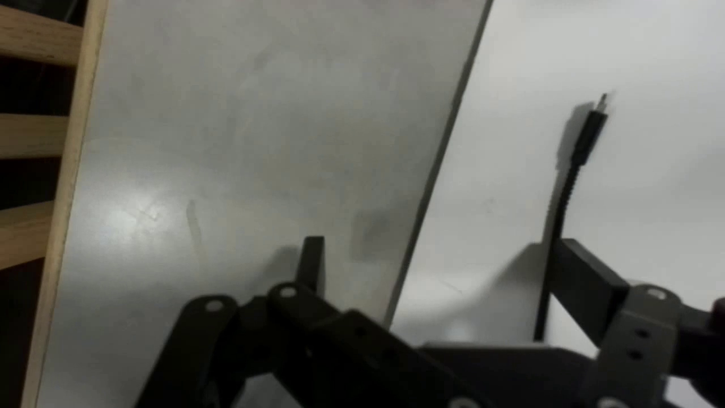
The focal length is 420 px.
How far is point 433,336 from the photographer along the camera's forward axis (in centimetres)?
17.9

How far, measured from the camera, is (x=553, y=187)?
16.5cm

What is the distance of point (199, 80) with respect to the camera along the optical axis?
0.574ft

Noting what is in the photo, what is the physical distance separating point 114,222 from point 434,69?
0.157 meters

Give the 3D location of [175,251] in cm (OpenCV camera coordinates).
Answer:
(-8.6, 2.1, 19.0)

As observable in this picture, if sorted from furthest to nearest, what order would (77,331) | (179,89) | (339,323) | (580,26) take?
(77,331)
(179,89)
(580,26)
(339,323)

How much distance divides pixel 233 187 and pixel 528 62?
0.429 feet

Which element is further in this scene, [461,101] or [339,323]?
[461,101]

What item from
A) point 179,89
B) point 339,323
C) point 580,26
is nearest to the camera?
point 339,323

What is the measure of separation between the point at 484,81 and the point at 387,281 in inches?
3.59

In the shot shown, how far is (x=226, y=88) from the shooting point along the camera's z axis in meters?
0.174

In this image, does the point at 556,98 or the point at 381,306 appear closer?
the point at 556,98

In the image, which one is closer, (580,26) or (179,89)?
(580,26)

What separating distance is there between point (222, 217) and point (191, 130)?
4.0 cm

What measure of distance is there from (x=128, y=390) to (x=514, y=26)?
0.239 metres

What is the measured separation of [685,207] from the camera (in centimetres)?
16.3

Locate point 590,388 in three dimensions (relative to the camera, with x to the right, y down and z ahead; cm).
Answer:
(4.0, 3.2, 7.3)

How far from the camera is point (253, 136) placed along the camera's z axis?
0.580 feet

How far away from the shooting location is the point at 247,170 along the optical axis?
0.590ft

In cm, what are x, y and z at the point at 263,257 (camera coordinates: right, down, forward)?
(-4.5, 2.3, 18.6)

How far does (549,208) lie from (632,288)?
0.051 meters

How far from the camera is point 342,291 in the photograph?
185 millimetres

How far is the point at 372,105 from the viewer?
0.170m
